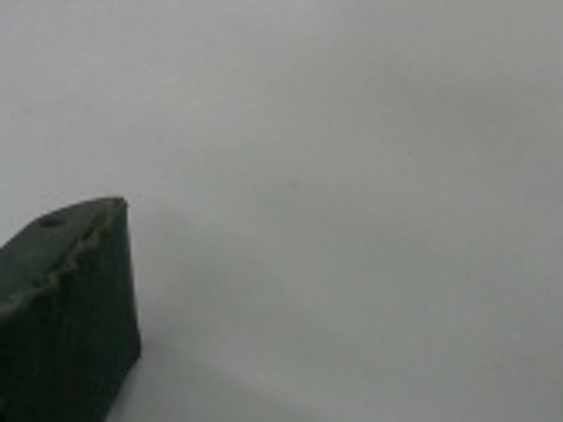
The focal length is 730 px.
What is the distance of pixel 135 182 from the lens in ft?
0.39

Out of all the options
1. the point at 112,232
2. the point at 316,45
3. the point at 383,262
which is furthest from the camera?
the point at 316,45

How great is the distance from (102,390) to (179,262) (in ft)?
0.11

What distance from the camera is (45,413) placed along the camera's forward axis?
2.81 inches

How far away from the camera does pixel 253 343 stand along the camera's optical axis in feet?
0.35

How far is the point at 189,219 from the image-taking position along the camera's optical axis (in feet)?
0.38

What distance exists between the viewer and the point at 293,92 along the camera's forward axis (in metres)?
0.13

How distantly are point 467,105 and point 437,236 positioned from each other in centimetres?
2.6

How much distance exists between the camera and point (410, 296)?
0.11 meters

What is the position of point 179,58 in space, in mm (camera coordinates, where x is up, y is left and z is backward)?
(27, 18, -131)

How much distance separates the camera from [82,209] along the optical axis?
0.09 meters

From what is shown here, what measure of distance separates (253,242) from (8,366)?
0.173 feet

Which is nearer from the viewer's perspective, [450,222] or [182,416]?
[182,416]

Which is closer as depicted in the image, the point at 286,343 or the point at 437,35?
the point at 286,343

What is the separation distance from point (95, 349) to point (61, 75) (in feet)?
0.22

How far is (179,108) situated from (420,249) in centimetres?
4.8

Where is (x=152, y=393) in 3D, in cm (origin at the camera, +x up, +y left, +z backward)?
(-2.1, 1.5, -8.8)

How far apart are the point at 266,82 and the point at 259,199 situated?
2.3 cm

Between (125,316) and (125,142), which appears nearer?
(125,316)

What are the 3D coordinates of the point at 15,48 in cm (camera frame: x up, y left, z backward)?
(2.9, 4.8, -13.5)

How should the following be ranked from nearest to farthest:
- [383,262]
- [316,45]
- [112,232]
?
[112,232], [383,262], [316,45]

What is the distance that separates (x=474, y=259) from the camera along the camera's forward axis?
110 mm

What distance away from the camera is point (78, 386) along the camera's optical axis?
3.06 inches
